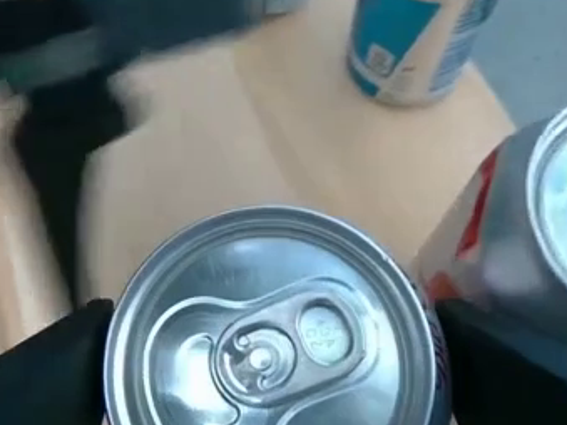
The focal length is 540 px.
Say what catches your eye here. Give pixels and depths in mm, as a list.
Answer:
- pale-wood shelf (184, 139): 249 mm
- silver-topped can (268, 363): 92 mm

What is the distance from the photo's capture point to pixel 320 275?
9.8 cm

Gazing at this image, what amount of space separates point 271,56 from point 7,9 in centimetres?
17.1

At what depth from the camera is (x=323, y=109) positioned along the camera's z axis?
0.840 feet

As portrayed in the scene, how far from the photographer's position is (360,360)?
0.305ft

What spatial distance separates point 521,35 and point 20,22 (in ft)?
5.146

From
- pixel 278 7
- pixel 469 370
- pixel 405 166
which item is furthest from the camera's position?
pixel 278 7

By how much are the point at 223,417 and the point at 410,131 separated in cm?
18.8

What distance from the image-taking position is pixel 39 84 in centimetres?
11.5

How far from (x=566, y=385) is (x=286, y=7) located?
0.770 feet

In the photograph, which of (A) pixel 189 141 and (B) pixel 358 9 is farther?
(A) pixel 189 141

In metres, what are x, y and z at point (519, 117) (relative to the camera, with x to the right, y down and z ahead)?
(0.562, -0.226, 1.370)

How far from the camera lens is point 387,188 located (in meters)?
0.240

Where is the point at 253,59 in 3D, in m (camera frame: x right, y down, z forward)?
(-0.015, -0.075, 0.267)

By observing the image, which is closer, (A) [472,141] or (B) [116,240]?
(B) [116,240]

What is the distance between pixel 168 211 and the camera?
0.767ft

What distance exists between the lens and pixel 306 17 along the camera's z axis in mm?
278

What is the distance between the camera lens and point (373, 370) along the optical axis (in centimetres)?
9.3
